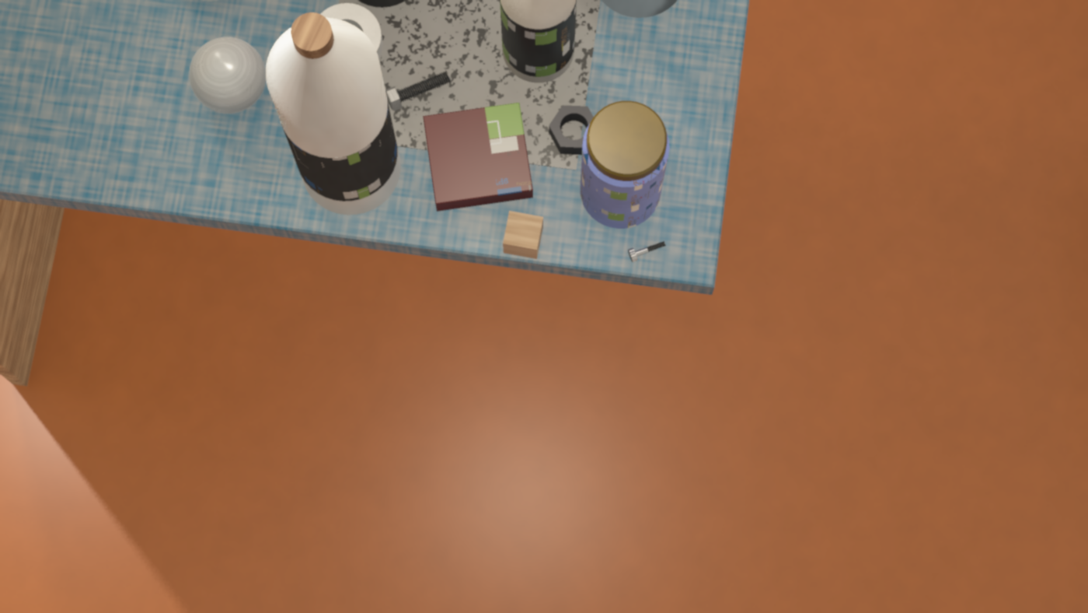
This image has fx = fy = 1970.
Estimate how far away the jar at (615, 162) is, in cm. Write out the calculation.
True size ≈ 6.8 cm
Edges: (582, 157), (664, 171)
Size in the image = √((664 - 582)² + (171 - 157)²) = 83 px
Depth = focal length · true size / size in the image = 1970 · 6.8 / 83 = 161.4 cm
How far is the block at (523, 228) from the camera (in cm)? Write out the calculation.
True size ≈ 3.5 cm
Edges: (519, 255), (526, 214)
Size in the image = √((526 - 519)² + (255 - 214)²) = 42 px
Depth = focal length · true size / size in the image = 1970 · 3.5 / 42 = 164.2 cm
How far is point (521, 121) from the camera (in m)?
1.722
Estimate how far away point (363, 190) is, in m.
1.667
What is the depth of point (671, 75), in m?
1.758
